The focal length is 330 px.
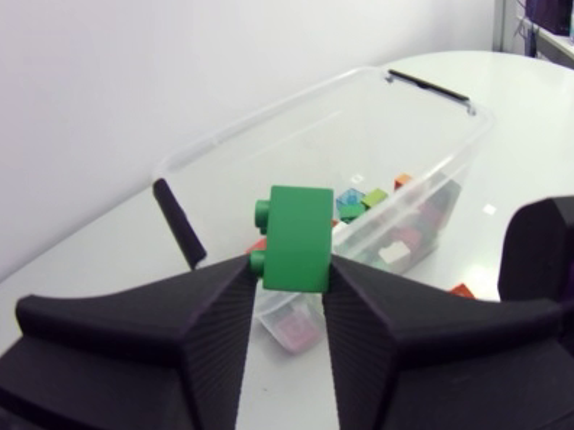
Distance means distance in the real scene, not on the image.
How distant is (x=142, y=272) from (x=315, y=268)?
40.0cm

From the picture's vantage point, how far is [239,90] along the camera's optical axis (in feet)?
1.974

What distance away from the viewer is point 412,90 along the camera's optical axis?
1.045 ft

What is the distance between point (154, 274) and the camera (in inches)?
16.83

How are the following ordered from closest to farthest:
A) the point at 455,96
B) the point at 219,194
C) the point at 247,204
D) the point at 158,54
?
1. the point at 455,96
2. the point at 219,194
3. the point at 247,204
4. the point at 158,54

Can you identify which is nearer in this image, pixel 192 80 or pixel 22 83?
pixel 22 83

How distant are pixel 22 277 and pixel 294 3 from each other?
75.7 centimetres

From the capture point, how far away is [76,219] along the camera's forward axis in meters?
0.524

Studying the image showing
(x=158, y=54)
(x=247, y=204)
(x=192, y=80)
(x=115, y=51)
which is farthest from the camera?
(x=192, y=80)

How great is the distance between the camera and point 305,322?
0.885ft

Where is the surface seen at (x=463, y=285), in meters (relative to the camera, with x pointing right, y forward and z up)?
(0.185, 0.309, -0.080)

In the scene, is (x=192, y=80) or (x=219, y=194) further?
(x=192, y=80)

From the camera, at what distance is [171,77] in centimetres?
50.6

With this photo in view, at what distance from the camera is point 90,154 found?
0.486 m

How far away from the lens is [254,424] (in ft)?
0.895

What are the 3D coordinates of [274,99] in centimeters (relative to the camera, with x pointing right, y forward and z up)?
(-2.6, 66.3, 24.4)

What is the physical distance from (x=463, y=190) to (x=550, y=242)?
358mm

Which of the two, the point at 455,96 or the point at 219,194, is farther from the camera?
the point at 219,194

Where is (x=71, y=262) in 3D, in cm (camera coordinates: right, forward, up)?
(-36.2, 46.9, -9.2)

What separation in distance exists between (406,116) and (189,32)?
15.20 inches

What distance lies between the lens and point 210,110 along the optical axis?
0.589 meters

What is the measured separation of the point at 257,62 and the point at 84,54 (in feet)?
1.084

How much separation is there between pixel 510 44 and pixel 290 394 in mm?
1074
